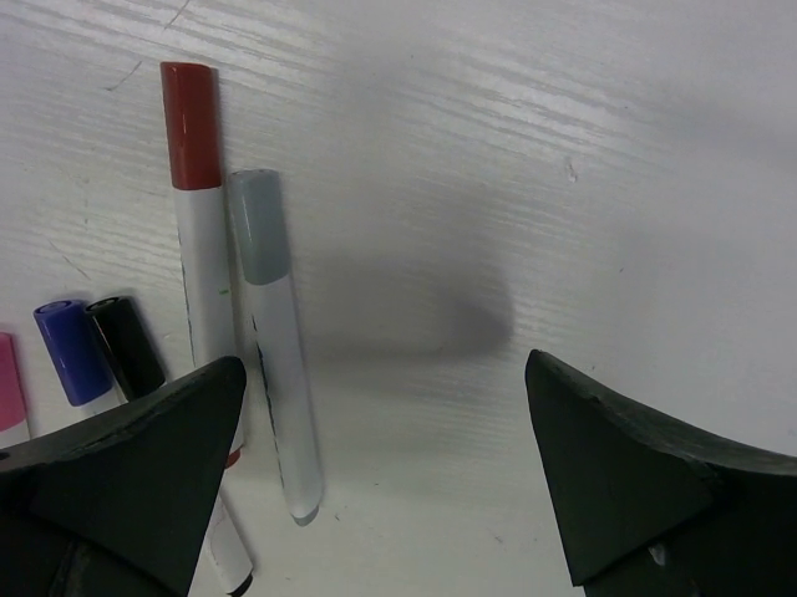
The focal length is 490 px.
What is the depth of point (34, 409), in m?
0.16
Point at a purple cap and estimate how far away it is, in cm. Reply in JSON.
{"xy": [65, 326], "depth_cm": 14.0}
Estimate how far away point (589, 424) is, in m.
0.10
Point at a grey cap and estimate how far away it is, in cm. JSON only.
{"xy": [253, 189], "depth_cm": 13.5}
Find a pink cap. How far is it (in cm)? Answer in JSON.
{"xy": [13, 403], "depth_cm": 15.1}
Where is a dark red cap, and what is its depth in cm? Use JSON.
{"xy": [189, 83], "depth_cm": 12.1}
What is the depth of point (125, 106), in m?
0.13
